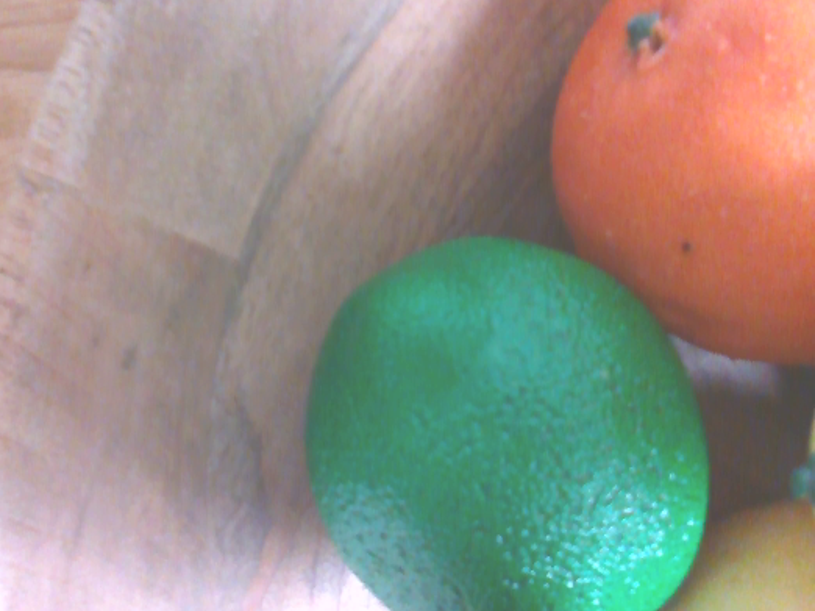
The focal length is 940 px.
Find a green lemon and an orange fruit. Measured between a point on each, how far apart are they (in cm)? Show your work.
Green lemon: at (508, 449), depth: about 13.2 cm
Orange fruit: at (684, 125), depth: about 14.0 cm
Gap across the image: about 5.4 cm
Depth gap = 14.0 - 13.2 = 0.8 cm
Distance = sqrt(gap across the image^2 + depth gap^2) = sqrt(5.4^2 + 0.8^2) = 5.5 cm
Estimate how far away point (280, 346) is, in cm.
16.9
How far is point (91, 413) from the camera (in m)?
0.140
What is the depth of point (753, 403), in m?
0.186
